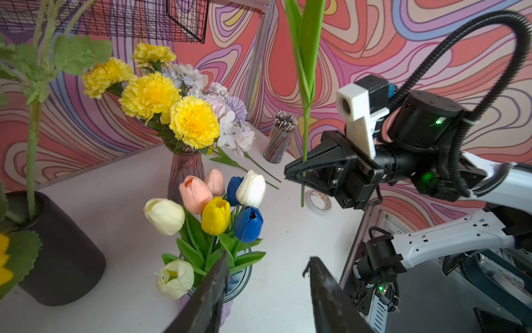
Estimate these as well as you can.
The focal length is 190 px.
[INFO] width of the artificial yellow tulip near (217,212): 1.2 inches
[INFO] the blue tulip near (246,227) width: 1.2 inches
